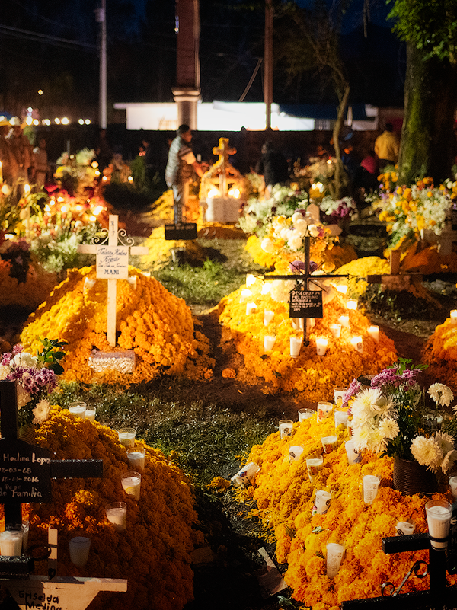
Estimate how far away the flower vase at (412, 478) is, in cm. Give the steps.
Opposite edges: (392, 475), (436, 475)
Physical span ≈ 22.5 cm
Span in pixels = 436 - 392 = 44 px
Focal length ≈ 760 px
Distance = focal length * physical span / span in pixels = 760 * 22.5 / 44 = 388.6 cm
